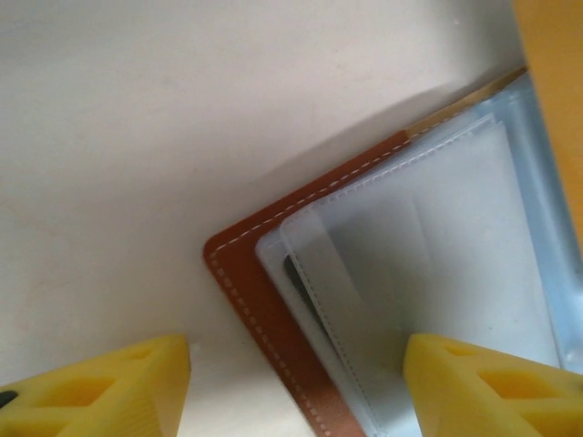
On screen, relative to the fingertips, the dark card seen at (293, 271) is higher.
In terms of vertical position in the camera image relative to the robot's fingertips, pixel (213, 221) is further up.
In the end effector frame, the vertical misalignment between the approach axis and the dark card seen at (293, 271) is 2cm up.
